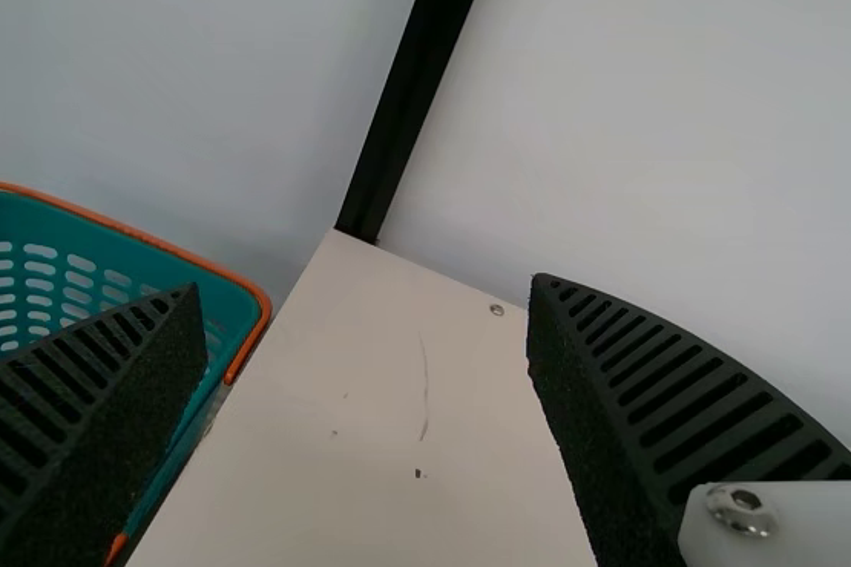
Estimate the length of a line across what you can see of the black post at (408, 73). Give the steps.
Actual size ≈ 3.8 cm
Opposite edges: (392, 67), (437, 86)
Size in pixels = √((437 - 392)² + (86 - 67)²) = 49 px
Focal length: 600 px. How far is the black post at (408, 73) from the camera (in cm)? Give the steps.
Distance = focal length · actual size / size in pixels = 600 · 3.8 / 49 = 46.5 cm
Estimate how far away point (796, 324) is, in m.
0.579
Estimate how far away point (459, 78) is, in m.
0.500
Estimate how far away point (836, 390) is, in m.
0.613
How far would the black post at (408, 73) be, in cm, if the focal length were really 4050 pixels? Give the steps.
Distance = focal length · actual size / size in pixels = 4050 · 3.8 / 49 = 314.1 cm
